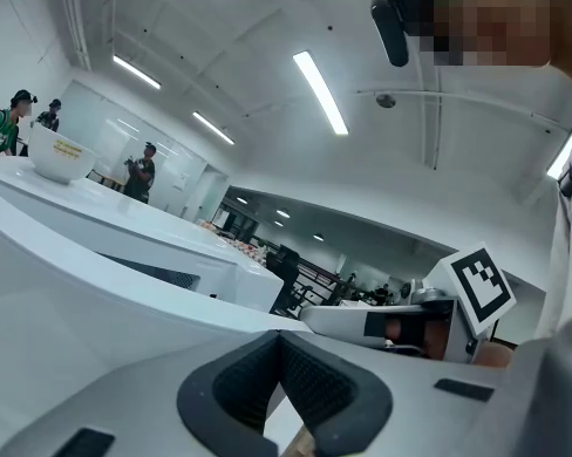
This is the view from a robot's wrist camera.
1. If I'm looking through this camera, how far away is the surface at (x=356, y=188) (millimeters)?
3330 mm.
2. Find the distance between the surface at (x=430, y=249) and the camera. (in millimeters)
3566 mm.
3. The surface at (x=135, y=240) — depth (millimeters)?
141 mm.
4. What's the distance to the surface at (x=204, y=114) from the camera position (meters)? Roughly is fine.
4.33 m.
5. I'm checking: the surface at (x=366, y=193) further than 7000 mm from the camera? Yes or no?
No.
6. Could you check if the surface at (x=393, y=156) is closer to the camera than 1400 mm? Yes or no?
No.
